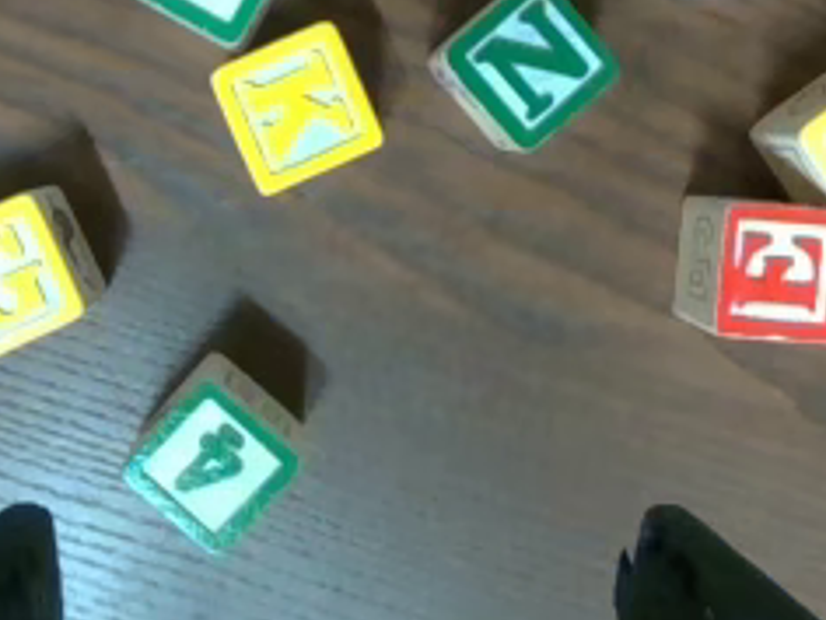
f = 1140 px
Prompt: Does the yellow block at pixel (292, 92) fit in 6 centimeters of space side to side? (Y/N)
Response: Y.

Prompt: In this picture, how far from the camera is the yellow-topped cube at pixel (12, 271)? In centimetres, please.
Response: 25.0 centimeters.

